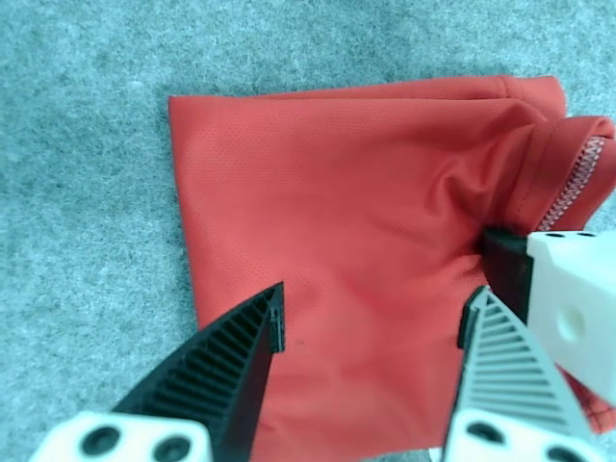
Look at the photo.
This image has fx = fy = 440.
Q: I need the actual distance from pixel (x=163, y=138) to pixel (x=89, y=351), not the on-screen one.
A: 89 mm.
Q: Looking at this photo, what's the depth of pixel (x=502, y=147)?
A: 158 mm.
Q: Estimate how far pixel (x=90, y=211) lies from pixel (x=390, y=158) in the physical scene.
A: 114 mm.
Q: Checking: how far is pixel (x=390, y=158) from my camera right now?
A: 160 mm.
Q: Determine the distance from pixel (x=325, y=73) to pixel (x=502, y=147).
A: 72 mm.
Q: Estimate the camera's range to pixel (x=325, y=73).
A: 172 mm.
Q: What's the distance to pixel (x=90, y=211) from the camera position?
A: 167 mm.
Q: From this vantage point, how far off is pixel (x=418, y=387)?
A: 180 mm.
